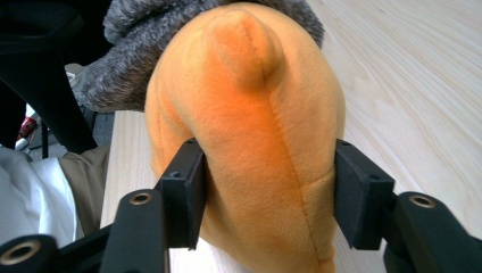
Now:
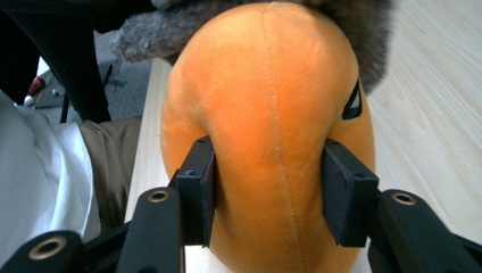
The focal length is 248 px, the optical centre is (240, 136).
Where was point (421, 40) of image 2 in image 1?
[380, 19]
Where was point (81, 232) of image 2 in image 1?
hidden
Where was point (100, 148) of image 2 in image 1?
[81, 177]
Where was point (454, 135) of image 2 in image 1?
[421, 107]
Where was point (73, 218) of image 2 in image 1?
hidden
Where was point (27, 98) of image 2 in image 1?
[20, 141]
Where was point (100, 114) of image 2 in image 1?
[86, 144]
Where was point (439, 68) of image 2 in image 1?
[401, 44]
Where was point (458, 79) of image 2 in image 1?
[420, 51]
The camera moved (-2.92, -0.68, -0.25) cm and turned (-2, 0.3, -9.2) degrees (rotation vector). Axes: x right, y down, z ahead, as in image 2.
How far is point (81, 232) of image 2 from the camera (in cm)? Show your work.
In image 1: hidden, so can't triangulate
Depth by eye ≈ 25.3 cm
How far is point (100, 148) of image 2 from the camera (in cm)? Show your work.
In image 1: (81, 177)
Lens distortion: small
Corrected for the turn = (81, 177) rotated by (2, -0.3, 9.2) degrees = (76, 142)
Disparity in x = 76 - 100 = -24 px
Pixels from centre = 76 - 240 = -164 px
Depth = (focal length × move right - pixels from centre × move ahead) / disparity = (248 × (-2.92) - (-164) × (-0.25)) / (-24) = (-724.16 - 41) / (-24) = -765.16 / (-24) = 31.9 cm
